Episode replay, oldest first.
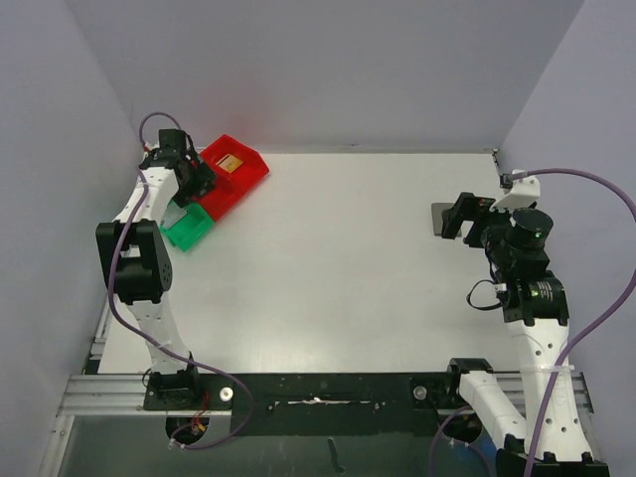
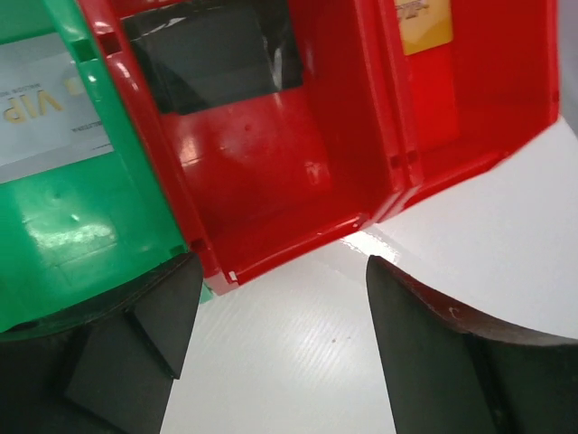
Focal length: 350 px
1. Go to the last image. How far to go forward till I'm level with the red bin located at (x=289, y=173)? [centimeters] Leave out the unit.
10.0
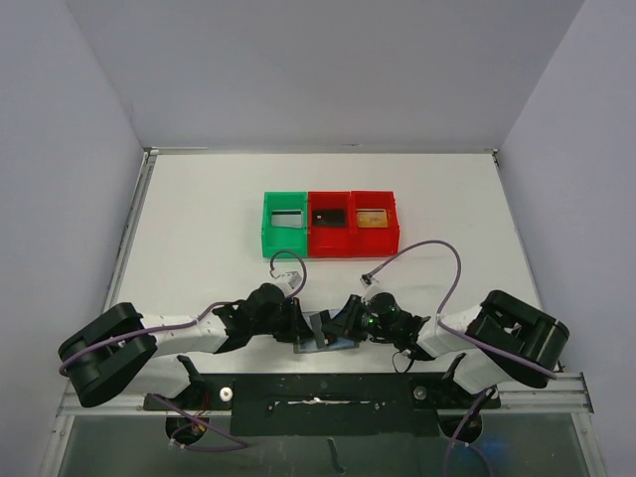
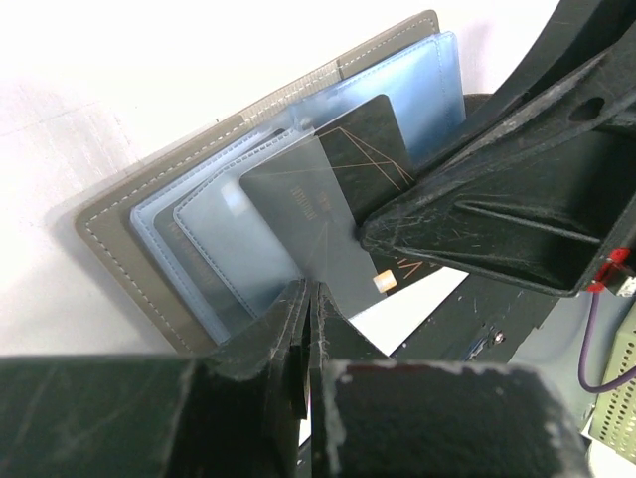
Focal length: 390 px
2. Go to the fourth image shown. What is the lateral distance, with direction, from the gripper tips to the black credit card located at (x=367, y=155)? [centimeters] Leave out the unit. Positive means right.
2.0
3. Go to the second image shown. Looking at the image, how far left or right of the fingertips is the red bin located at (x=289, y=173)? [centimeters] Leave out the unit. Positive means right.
0.3
